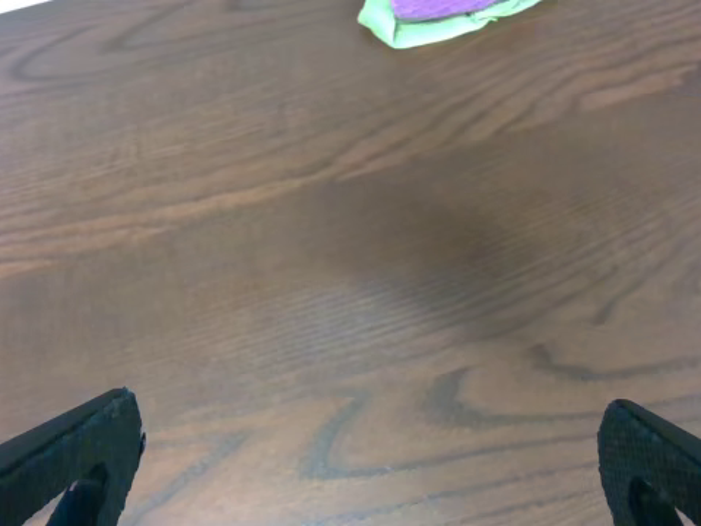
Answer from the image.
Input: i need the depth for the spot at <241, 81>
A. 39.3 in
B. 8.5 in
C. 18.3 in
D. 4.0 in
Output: C. 18.3 in
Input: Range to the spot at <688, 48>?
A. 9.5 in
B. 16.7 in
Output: B. 16.7 in
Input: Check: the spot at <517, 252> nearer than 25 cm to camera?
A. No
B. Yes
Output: A. No
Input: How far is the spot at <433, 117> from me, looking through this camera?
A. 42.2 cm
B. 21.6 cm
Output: A. 42.2 cm
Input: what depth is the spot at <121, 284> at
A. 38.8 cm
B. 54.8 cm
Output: A. 38.8 cm
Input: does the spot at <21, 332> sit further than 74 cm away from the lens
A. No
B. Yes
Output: A. No
